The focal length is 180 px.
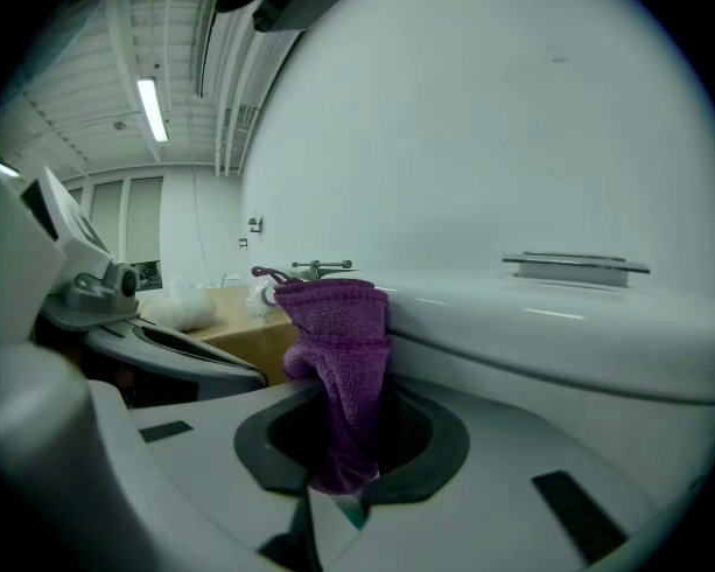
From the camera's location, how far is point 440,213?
0.270m

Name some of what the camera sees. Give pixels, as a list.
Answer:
- toilet (547, 329)

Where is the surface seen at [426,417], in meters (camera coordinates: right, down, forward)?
(0.026, 0.050, 0.055)

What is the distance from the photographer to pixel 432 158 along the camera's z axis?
0.854ft

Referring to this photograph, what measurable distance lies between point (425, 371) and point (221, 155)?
3728 mm

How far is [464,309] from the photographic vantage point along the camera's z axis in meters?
0.065

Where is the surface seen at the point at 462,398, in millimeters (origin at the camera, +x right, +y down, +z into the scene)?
(46, 49, 63)

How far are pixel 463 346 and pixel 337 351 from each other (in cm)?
5.5

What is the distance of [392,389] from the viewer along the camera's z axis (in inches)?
3.05

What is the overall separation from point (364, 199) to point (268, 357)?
1.290 ft

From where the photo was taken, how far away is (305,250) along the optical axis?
2.274 feet

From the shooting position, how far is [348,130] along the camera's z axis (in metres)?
0.416

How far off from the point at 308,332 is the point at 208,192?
4.048m

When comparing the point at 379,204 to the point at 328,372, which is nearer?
the point at 328,372

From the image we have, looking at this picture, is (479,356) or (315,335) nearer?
(479,356)

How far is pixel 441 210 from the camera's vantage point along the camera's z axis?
268 millimetres

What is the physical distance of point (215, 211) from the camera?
259.0 centimetres

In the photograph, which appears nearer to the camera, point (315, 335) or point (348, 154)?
point (315, 335)
